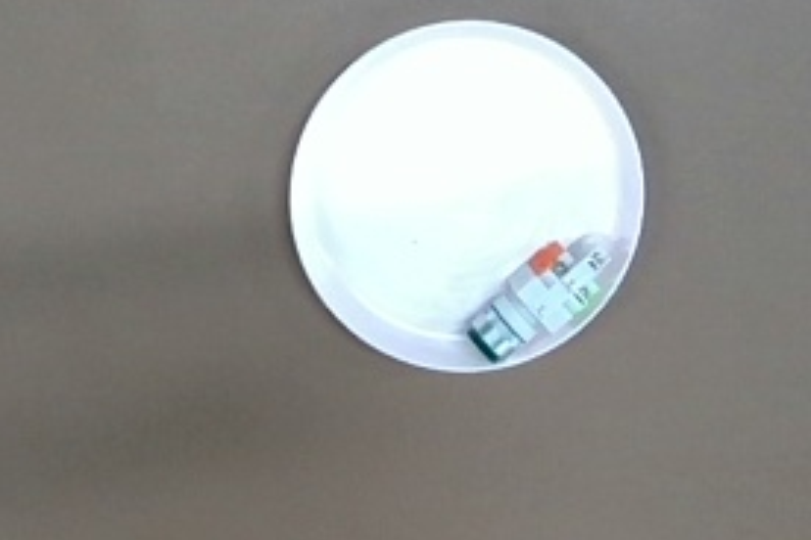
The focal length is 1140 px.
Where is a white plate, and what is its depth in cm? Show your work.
Pixel: (468, 145)
Edge pixels: (292, 196), (642, 196)
Apparent size = 642 - 292 = 350 px
Real size ≈ 18.4 cm
Depth = focal length · real size / apparent size = 1140 · 18.4 / 350 = 59.9 cm
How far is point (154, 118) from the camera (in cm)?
60.4
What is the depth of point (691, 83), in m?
0.60
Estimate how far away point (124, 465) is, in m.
0.64
